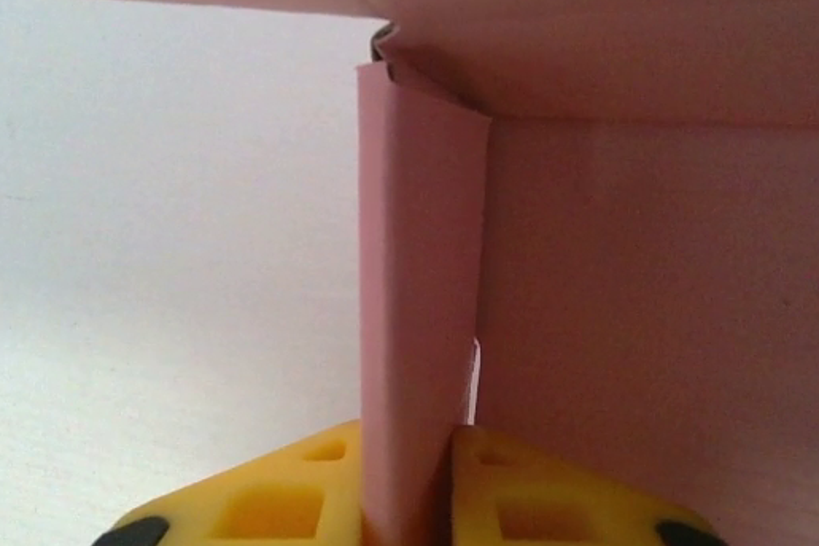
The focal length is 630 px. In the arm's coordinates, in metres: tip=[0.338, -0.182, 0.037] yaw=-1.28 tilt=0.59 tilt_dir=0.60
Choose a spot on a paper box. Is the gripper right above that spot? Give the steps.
Paper box: at (644, 99)
Spot straight below the gripper: (423, 459)
Error right in the image ≈ 0.034 m
Error up in the image ≈ 0.055 m
Image right, in the arm's axes = (cos(yaw), sin(yaw)) = (cos(-1.28), sin(-1.28)) = (0.287, -0.958)
Image up, in the arm's axes = (-sin(yaw), cos(yaw)) = (0.958, 0.287)
Move = error right × image right + error up × image up = 0.034 × (0.287, -0.958) + 0.055 × (0.958, 0.287) = (0.062, -0.017) m
New position = tip + move = (0.338, -0.182) + (0.062, -0.017) = (0.400, -0.199) m
Length of the move = √(0.062² + (-0.017)²) = 0.064 m
Lined up (within 0.02 m)? 0.064 ≥ 0.02, so no
